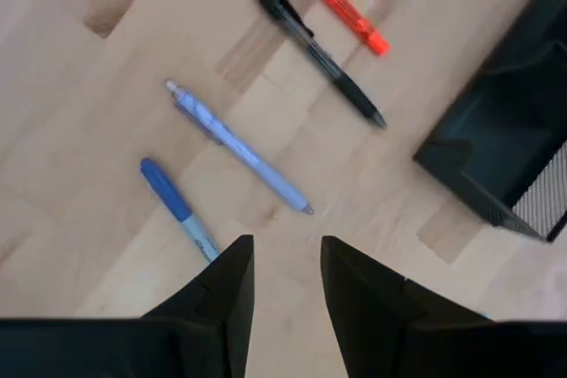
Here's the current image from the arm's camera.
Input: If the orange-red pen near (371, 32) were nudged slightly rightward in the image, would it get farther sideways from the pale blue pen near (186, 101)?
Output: yes
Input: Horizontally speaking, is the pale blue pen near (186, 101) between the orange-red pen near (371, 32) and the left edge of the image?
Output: yes
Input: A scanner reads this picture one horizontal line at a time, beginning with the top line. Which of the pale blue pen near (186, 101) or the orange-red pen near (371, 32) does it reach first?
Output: the orange-red pen
